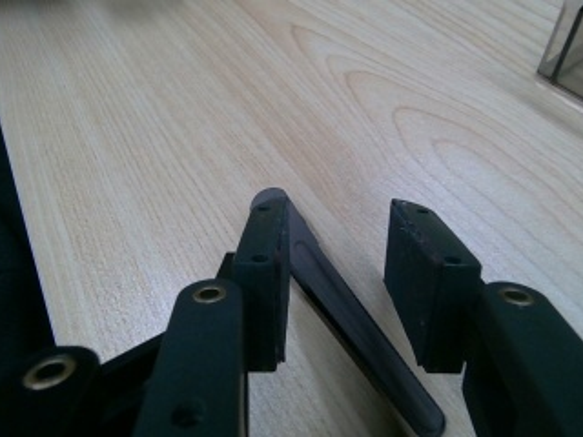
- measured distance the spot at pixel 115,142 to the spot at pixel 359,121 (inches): 3.9
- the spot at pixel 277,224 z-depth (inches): 3.3
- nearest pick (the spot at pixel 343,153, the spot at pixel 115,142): spot at pixel 343,153
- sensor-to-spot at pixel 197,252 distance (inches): 5.1
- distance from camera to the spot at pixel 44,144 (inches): 6.8
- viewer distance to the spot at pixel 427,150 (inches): 5.3
